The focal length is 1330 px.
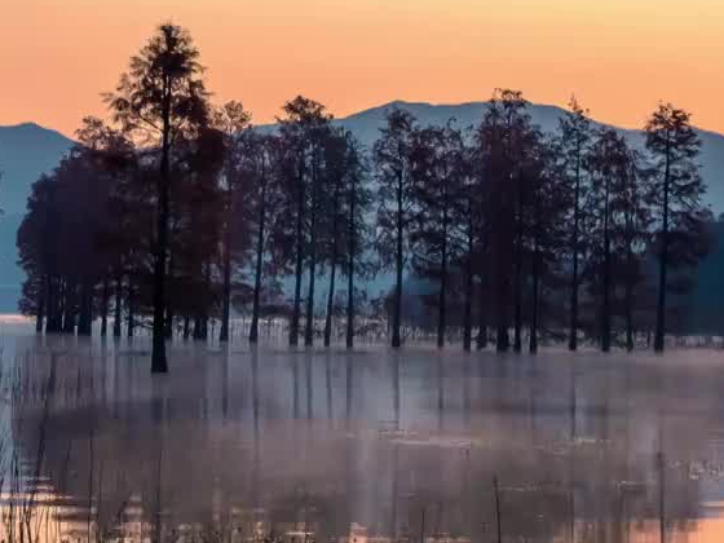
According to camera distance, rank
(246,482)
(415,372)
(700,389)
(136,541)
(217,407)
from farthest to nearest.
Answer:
(415,372) > (700,389) > (217,407) > (246,482) > (136,541)

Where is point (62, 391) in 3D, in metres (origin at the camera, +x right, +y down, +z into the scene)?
(-8.67, 3.47, 38.58)

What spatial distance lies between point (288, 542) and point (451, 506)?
3699 mm

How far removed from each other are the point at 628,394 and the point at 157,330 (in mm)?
19907

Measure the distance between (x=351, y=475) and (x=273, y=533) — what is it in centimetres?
611

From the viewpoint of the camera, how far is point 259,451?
987 inches

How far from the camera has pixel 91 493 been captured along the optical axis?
708 inches

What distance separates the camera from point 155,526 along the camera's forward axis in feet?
51.6

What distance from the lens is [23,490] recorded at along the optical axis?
60.4 ft

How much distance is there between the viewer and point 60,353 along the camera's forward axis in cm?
6532

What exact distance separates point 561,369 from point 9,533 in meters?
51.2

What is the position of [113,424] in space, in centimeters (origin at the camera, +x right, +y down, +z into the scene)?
(-549, 338, 2935)

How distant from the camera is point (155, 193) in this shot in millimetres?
58787

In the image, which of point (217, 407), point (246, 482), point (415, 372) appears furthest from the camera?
point (415, 372)

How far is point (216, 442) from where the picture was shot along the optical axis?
2650cm

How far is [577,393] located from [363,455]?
66.2 feet

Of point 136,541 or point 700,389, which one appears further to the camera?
point 700,389

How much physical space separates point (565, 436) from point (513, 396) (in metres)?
13.2

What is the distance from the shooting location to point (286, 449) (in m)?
25.6

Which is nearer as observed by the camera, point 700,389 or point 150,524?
point 150,524

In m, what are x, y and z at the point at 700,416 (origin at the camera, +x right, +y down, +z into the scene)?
(8.80, 3.79, 34.56)

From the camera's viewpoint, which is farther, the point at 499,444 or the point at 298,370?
the point at 298,370

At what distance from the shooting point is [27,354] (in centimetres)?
6086
